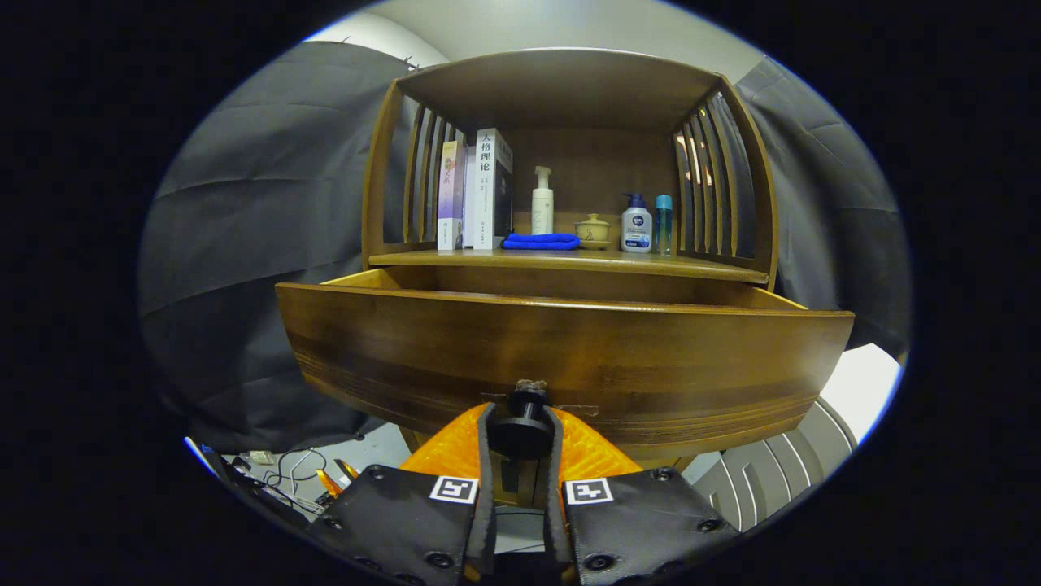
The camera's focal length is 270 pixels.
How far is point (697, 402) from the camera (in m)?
0.15
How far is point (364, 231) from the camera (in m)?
0.31
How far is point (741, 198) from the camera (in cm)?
26.9
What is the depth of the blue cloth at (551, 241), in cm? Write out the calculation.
Physical size ~ 13.5 cm
Edge pixels: (503, 241), (578, 241)
Apparent size = 578 - 503 = 75 px
Depth = focal length * physical size / apparent size = 270 * 13.5 / 75 = 48.6 cm
